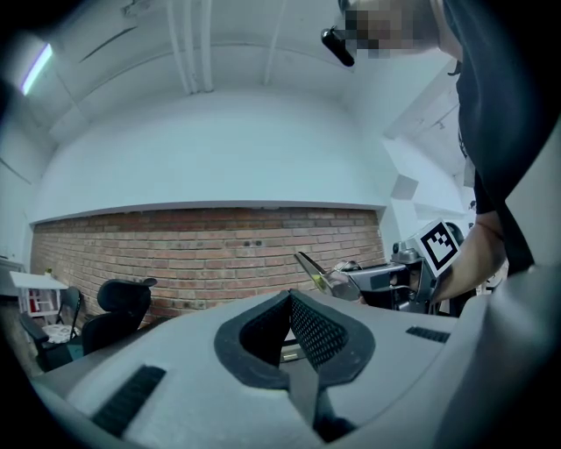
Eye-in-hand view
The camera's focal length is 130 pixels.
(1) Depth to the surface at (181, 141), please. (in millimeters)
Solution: 704 millimeters.
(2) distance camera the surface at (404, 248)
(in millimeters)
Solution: 176 millimeters, roughly.
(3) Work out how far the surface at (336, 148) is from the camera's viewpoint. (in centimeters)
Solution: Looks like 100.3 centimeters.
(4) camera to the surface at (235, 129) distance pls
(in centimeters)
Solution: Its depth is about 82.5 centimeters.
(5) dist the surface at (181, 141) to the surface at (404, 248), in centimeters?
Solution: About 123.5 centimeters.
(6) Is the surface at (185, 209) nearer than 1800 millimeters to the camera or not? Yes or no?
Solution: yes
